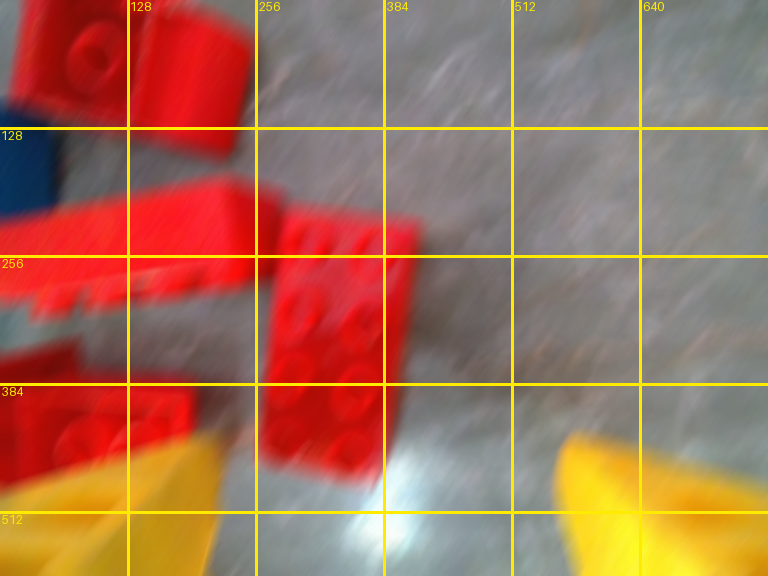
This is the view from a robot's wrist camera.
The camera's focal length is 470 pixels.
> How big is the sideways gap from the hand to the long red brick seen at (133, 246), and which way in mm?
Left 58 millimeters
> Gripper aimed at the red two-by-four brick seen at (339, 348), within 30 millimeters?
Yes
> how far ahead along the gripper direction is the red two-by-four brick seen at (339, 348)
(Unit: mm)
Approx. 24 millimeters
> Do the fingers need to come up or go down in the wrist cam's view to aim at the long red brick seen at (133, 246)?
Up
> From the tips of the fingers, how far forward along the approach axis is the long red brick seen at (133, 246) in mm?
Approx. 30 millimeters
